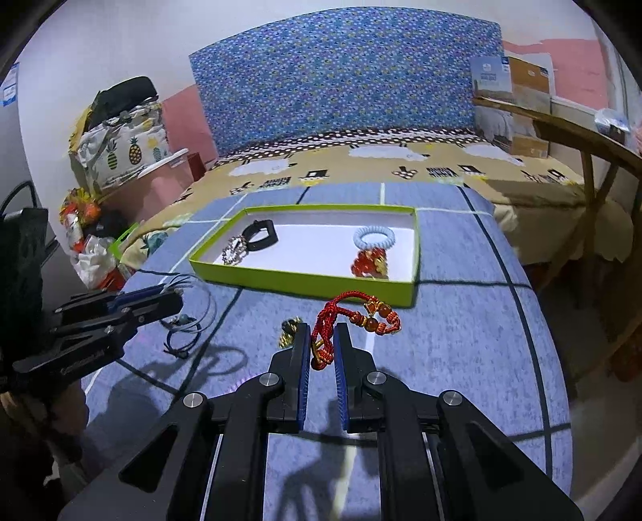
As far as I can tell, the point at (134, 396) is 17 cm from the camera.
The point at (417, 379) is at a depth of 17 cm.
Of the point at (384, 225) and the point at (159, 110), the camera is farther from the point at (159, 110).
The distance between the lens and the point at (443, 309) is 21 cm.
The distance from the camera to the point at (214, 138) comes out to 139 cm.
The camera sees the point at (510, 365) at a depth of 15 cm.
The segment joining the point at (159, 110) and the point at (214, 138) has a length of 53 cm.
